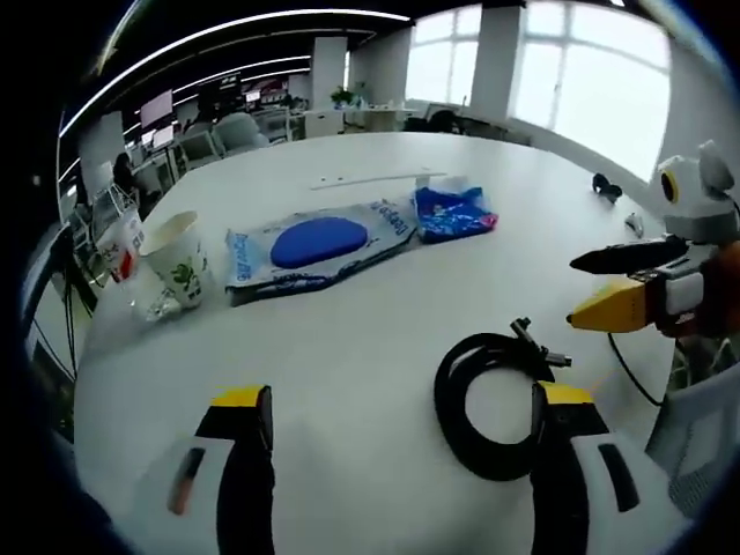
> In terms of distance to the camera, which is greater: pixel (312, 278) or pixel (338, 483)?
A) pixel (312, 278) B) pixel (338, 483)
A
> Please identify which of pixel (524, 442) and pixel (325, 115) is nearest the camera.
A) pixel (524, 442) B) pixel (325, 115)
A
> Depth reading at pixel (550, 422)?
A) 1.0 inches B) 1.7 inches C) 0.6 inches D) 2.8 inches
D
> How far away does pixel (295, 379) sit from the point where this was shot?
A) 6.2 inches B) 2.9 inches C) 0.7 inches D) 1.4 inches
A
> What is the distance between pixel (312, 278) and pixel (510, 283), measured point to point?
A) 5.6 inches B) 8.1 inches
B
